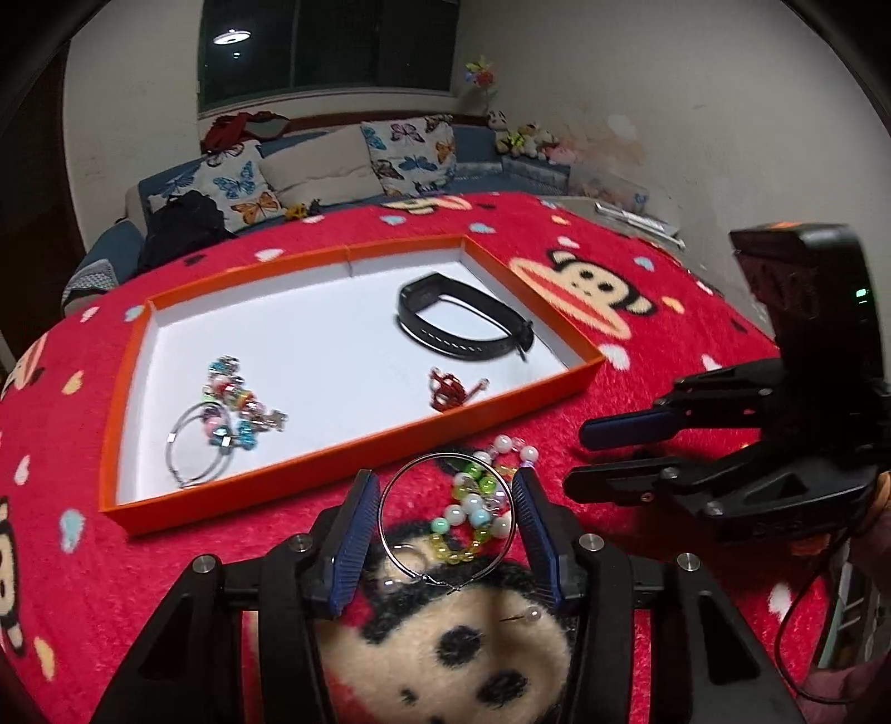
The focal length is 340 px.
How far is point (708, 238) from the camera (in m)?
1.334
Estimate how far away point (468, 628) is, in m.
0.117
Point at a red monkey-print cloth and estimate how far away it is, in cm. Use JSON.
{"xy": [468, 672], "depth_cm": 10.3}
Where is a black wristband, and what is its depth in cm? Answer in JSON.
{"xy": [419, 295], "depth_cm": 24.8}
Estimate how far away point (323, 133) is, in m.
1.368
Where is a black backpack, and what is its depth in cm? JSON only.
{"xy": [190, 224], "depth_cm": 92.6}
